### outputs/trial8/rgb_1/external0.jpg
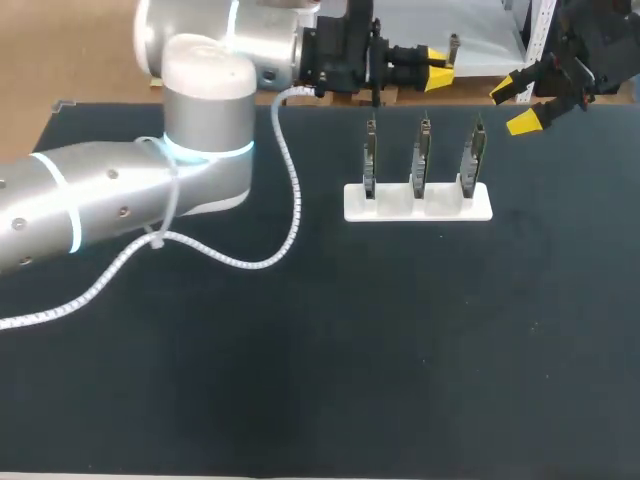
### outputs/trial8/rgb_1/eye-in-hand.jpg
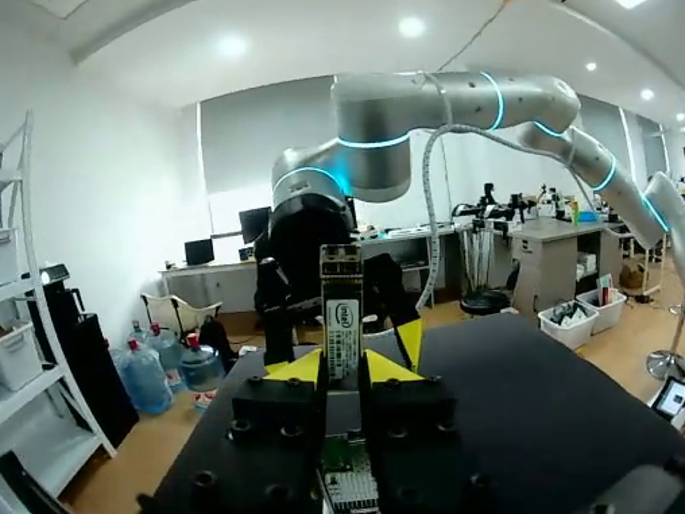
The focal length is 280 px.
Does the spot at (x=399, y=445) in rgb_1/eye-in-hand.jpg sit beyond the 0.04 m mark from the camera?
yep

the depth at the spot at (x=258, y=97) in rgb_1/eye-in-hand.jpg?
2.73 m

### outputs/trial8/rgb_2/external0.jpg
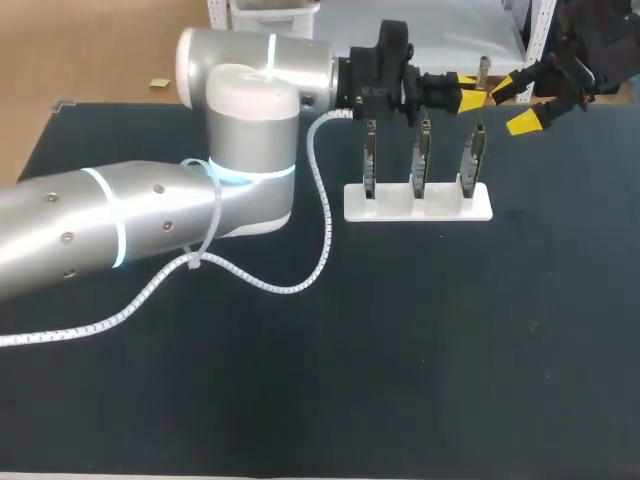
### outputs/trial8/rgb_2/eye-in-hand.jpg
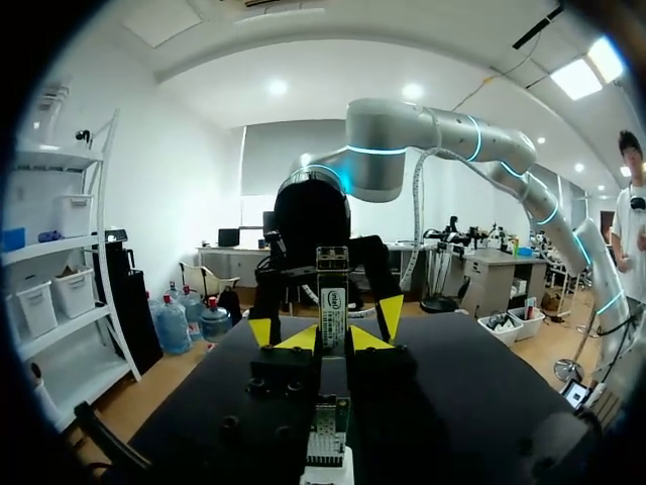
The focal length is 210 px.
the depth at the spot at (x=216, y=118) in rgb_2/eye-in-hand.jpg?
2.32 m

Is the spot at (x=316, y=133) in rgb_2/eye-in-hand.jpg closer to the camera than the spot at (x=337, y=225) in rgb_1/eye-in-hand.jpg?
nope

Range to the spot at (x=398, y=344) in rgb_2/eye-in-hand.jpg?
0.44 m

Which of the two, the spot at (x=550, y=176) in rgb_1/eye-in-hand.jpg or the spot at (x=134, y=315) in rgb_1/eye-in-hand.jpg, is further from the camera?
the spot at (x=550, y=176) in rgb_1/eye-in-hand.jpg

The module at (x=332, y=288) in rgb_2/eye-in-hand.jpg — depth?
0.10 m

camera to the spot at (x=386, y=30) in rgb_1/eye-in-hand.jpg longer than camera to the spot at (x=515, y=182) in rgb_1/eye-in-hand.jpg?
nope

